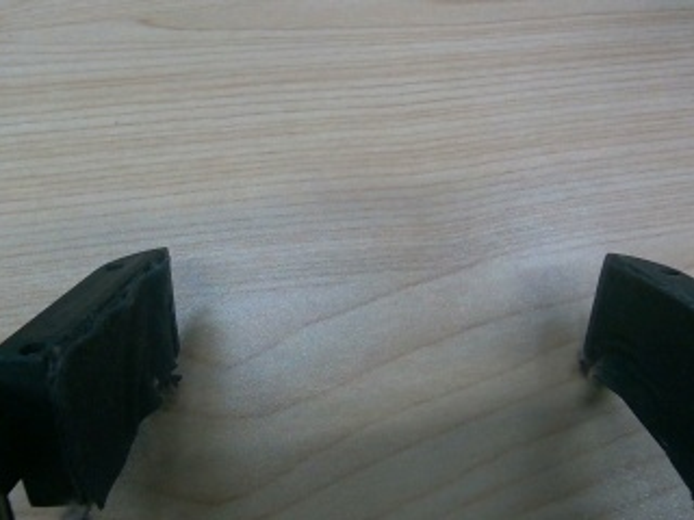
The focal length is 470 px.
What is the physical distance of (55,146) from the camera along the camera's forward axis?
0.13 metres

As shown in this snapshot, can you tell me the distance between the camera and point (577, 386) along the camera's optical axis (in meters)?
0.10

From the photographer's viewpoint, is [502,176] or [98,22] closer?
[502,176]

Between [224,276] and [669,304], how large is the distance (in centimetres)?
8.8

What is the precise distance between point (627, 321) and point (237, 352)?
7.7 centimetres

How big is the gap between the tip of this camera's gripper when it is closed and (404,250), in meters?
0.01

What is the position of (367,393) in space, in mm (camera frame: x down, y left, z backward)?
(29, -4, -102)

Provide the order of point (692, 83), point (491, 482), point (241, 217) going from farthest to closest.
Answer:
point (692, 83), point (241, 217), point (491, 482)

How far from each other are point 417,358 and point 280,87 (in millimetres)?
86

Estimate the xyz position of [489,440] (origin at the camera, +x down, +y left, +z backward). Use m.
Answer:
(0.038, -0.030, -0.099)

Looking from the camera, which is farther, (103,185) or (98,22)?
(98,22)

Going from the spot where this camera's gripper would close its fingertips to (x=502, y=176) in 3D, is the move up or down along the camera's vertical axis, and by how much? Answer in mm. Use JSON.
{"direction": "up", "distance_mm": 30}

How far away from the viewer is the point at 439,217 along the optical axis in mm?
120

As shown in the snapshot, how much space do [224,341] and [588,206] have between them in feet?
0.32

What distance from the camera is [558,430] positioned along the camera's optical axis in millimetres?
100

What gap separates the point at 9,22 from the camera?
5.72 inches

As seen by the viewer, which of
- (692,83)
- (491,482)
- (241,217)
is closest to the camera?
(491,482)

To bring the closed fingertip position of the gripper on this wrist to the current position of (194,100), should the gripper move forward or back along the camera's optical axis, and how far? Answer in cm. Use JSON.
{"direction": "forward", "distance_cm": 2.0}

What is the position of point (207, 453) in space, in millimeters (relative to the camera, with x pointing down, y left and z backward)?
(40, 29, -97)

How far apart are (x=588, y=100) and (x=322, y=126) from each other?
0.08m

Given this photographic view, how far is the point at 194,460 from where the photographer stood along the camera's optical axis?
9.6 centimetres

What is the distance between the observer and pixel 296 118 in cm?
13.2

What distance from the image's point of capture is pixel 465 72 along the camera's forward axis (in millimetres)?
141

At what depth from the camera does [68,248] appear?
0.11 meters

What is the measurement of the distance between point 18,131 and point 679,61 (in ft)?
0.64

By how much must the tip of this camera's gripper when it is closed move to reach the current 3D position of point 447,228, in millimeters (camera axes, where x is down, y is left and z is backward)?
(-15, -18, -5)

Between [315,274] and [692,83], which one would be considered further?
[692,83]
